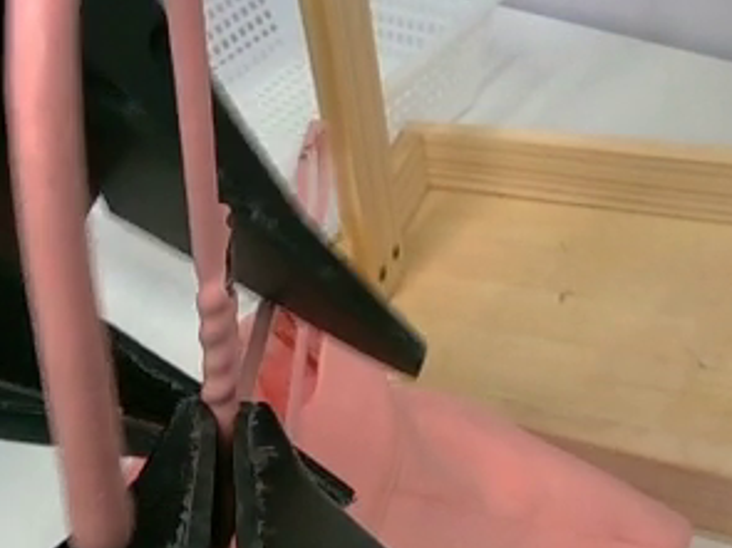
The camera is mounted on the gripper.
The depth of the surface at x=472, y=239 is 25.3 inches.
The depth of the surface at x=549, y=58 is 30.6 inches.
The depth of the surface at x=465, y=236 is 25.4 inches.
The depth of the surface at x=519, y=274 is 24.2 inches.
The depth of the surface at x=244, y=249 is 7.1 inches.
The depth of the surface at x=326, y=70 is 20.7 inches.
